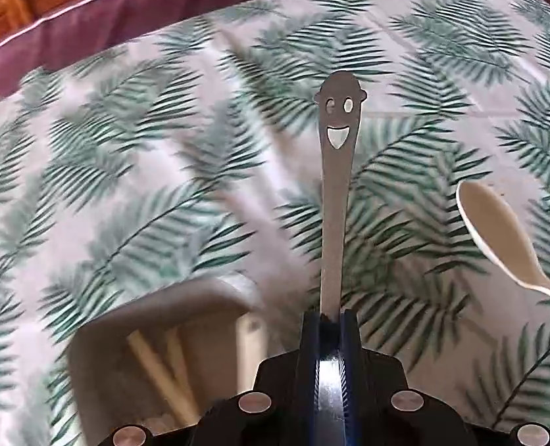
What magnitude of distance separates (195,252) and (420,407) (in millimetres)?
235

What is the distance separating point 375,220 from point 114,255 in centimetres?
20.3

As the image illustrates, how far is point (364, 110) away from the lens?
350 mm

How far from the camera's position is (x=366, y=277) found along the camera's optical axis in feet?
0.873

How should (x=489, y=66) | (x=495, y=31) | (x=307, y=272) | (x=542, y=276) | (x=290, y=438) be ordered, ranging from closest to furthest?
(x=290, y=438)
(x=542, y=276)
(x=307, y=272)
(x=489, y=66)
(x=495, y=31)

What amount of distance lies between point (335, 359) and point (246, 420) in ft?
0.187

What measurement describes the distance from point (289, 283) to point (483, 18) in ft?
1.415

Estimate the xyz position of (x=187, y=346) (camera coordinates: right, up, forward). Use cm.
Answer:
(-5.8, -8.0, 25.2)

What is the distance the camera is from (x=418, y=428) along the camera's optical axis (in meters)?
0.068

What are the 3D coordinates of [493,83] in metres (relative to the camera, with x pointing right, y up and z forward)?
(0.222, 0.147, 0.357)

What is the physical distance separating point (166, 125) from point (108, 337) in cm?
21.2

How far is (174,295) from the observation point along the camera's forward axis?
0.739 feet

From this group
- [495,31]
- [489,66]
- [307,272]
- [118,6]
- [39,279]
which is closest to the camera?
[307,272]

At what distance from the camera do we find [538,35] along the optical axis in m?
0.403

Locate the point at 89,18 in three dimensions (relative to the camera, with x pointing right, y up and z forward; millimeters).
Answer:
(-448, 469, 786)

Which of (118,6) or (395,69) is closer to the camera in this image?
(395,69)

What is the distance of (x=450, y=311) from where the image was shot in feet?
0.802

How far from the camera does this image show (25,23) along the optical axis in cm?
88.0

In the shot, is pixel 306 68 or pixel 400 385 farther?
pixel 306 68

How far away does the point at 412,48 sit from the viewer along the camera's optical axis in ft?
1.300

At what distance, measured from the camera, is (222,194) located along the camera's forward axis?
319 millimetres

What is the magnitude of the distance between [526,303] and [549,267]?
0.123 feet

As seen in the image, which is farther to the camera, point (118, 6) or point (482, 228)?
point (118, 6)
